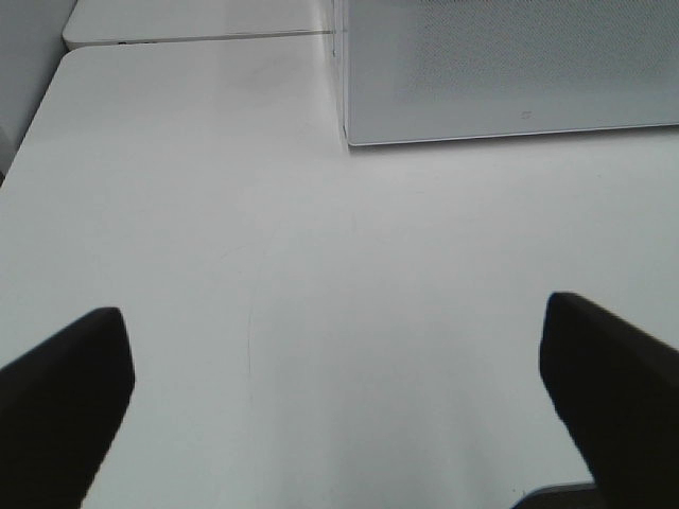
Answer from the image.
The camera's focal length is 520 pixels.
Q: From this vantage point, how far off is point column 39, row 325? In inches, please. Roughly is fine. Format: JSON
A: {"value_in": 16}
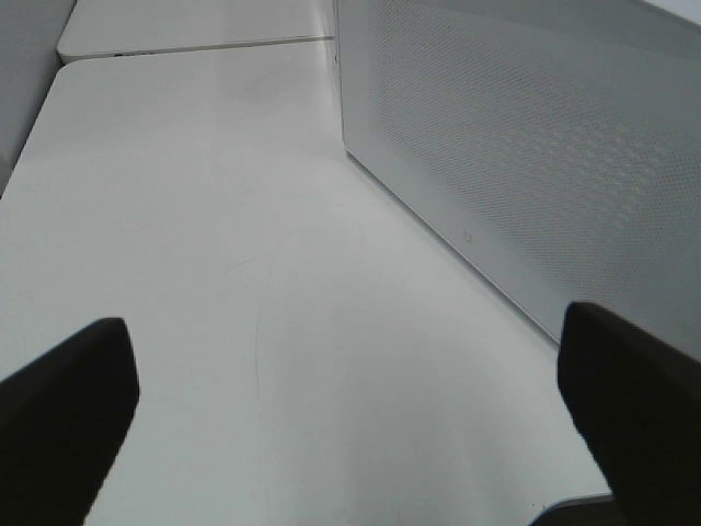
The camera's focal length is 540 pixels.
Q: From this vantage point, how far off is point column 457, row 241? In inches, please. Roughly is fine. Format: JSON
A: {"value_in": 17}
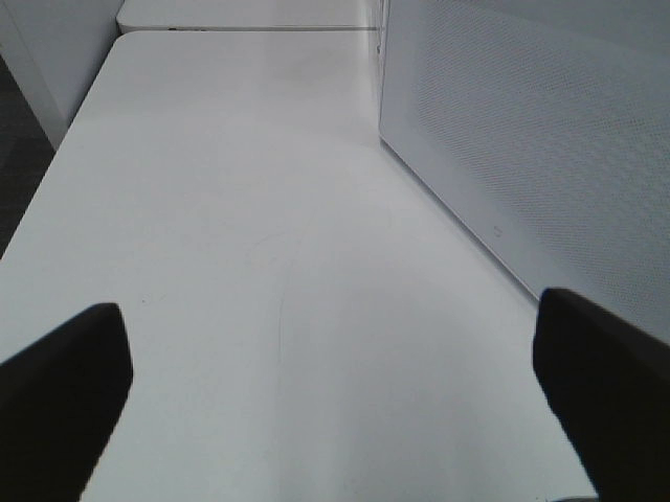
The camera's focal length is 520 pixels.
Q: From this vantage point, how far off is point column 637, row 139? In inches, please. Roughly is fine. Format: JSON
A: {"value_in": 11}
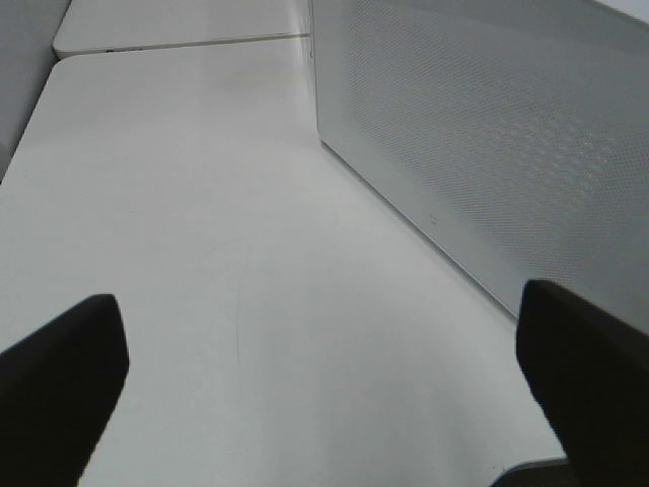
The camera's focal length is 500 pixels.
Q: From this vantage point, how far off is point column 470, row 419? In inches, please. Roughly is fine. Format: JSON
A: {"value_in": 14}
